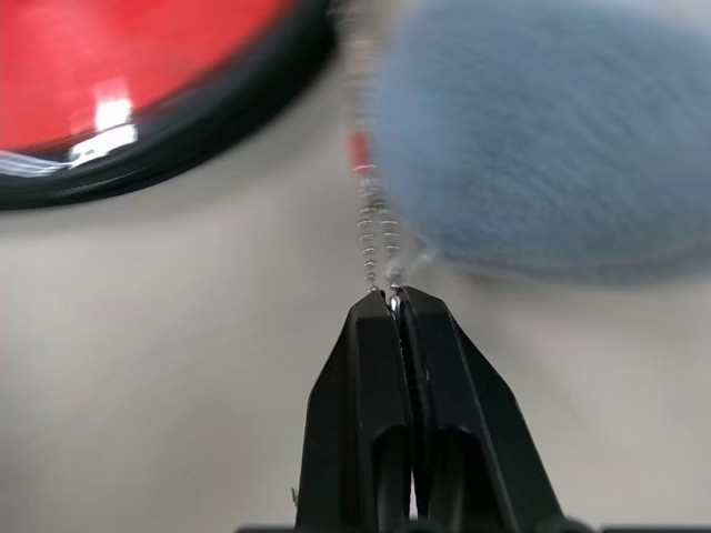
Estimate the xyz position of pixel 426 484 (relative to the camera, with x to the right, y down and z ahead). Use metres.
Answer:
(0.012, 0.033, 0.065)

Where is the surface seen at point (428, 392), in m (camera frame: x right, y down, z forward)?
(0.012, 0.019, 0.065)

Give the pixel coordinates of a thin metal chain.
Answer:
(373, 223)

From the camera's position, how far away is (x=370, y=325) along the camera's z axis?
0.248 ft

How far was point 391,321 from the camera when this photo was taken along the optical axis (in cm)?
7.7

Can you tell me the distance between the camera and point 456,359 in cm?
7.0

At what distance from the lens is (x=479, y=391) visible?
66 millimetres

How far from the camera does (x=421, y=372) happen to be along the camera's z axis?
6.9cm

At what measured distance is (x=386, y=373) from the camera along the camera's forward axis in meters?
0.07

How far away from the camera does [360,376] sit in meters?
0.07

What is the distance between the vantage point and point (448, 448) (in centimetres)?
6.1
